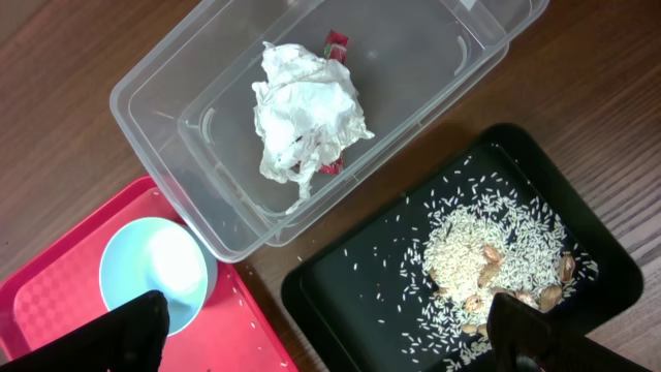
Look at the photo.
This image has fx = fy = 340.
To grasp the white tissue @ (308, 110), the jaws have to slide left.
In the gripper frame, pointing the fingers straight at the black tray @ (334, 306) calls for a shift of 0.6 centimeters to the right and 19.0 centimeters down.
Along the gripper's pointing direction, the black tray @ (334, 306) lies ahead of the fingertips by 19.4 centimeters.
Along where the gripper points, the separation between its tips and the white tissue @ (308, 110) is 24.1 centimeters.
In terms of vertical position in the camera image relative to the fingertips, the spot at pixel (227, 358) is further down.
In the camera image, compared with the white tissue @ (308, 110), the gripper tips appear lower.
